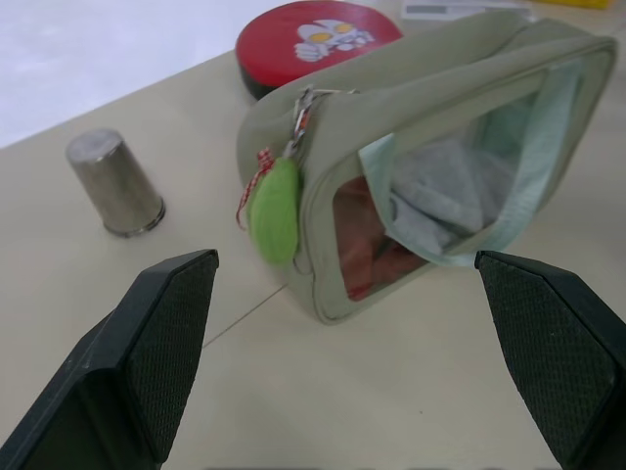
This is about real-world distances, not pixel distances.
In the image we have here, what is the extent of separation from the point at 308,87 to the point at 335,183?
6.4cm

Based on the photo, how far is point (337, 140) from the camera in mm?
202

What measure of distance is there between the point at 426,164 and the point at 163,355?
27.3 cm

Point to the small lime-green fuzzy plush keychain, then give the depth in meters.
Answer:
(275, 208), 0.195 meters

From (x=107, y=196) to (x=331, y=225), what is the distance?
0.236m

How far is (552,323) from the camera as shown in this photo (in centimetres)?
7.2

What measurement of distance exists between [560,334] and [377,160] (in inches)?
5.72

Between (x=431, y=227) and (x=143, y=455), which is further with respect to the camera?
(x=431, y=227)

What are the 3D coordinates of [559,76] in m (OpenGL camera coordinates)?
(0.155, 0.100, -0.244)

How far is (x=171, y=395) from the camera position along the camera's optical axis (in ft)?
0.238

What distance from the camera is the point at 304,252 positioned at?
225 millimetres

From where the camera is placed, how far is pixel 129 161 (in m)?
0.345

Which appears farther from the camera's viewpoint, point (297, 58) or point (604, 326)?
point (297, 58)

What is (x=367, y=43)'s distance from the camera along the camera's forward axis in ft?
1.470

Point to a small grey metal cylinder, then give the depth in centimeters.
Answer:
(115, 182), 34.3 centimeters

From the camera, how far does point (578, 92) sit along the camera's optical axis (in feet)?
0.872

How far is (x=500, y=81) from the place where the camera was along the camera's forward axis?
22.4 cm

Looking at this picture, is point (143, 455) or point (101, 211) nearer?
point (143, 455)

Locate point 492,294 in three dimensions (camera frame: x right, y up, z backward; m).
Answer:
(0.043, -0.014, -0.095)
